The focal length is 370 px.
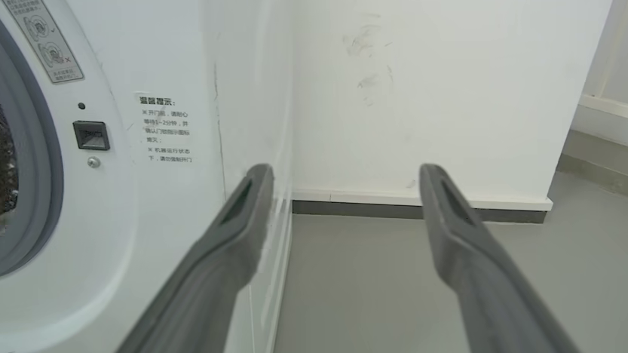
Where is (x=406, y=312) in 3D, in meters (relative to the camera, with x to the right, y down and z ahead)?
(0.185, 0.271, 0.740)

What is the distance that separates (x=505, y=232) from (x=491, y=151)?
0.225 m

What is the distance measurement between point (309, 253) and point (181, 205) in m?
0.633

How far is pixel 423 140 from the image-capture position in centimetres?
90.4

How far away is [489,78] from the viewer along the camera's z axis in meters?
0.820

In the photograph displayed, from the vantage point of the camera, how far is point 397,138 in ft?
2.984

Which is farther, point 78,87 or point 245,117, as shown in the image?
point 245,117

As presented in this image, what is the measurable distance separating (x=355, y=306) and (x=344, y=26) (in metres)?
0.598

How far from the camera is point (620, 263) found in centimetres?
84.4

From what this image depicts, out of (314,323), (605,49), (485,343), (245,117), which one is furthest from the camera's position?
(605,49)

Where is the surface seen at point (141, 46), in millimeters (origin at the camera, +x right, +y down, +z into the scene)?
(-106, -81, 231)

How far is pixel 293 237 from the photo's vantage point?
3.099ft

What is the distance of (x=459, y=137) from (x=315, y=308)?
20.61 inches

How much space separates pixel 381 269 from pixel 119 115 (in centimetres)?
70.3

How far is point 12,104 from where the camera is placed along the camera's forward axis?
27.4 cm

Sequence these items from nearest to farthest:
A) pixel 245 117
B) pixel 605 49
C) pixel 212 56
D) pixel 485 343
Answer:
1. pixel 485 343
2. pixel 212 56
3. pixel 245 117
4. pixel 605 49

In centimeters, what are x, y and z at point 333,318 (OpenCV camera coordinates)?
(3.9, 27.6, 73.5)

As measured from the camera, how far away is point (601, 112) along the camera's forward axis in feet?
4.279

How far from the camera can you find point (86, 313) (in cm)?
36.6

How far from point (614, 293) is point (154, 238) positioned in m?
0.937

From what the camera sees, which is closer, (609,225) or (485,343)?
(485,343)

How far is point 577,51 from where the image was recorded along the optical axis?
778mm

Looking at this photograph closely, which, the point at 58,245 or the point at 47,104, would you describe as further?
the point at 58,245
